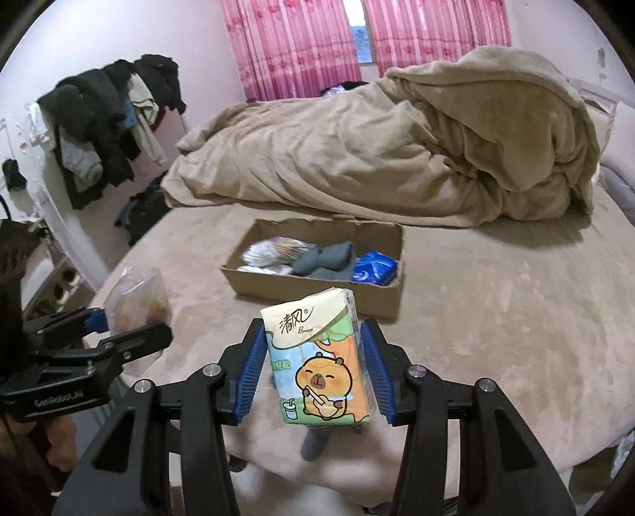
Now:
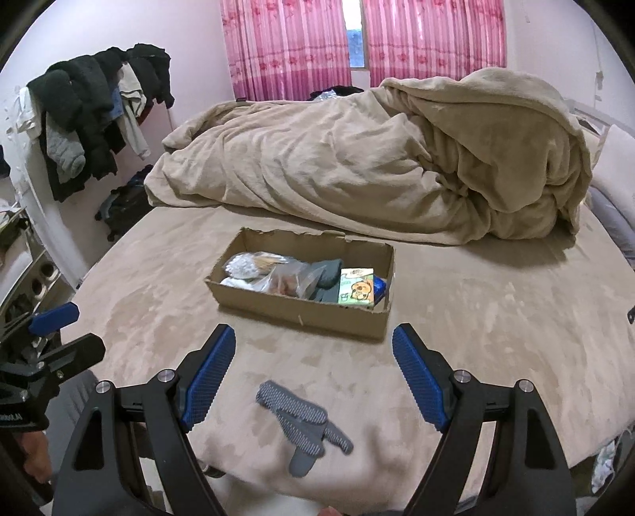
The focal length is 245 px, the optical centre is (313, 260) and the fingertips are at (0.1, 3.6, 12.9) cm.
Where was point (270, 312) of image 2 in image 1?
[285, 295]
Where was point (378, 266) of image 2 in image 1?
[389, 246]
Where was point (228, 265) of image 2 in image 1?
[244, 255]
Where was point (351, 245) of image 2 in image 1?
[361, 228]
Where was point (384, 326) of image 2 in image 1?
[398, 306]
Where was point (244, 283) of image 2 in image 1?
[260, 269]
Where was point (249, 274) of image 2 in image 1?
[263, 260]
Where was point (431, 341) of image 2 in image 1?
[444, 321]
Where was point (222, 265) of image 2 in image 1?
[238, 255]
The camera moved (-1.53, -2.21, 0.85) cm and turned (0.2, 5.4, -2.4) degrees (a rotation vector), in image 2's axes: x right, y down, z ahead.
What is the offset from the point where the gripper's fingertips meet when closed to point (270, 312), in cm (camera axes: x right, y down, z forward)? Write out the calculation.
Match in image 1: (285, 295)
Lens distortion: too large to triangulate
Depth ≈ 32.6 cm
Right of the camera ≈ -6.0 cm
Down from the camera ≈ 7.1 cm
Offset = (right, down, depth) - fingertips = (-6.0, 7.1, 32.6) - (0.1, 3.6, 12.9) = (-6.1, 3.5, 19.7) cm
Would the fingertips close on that exact spot? no
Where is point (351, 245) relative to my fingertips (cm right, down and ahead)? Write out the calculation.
Match in image 1: (361, 228)
Lens distortion: too large to triangulate
Depth ≈ 36.3 cm
Right of the camera = (x - centre x) × depth / focal length = (351 - 313) × 36.3 / 245 = 5.6 cm
Down from the camera = (y - centre y) × depth / focal length = (245 - 260) × 36.3 / 245 = -2.2 cm
Offset = (right, down, depth) - fingertips = (5.6, -2.2, 36.3) - (0.1, 3.6, 12.9) = (5.5, -5.8, 23.4) cm
Would the fingertips close on that exact spot? no
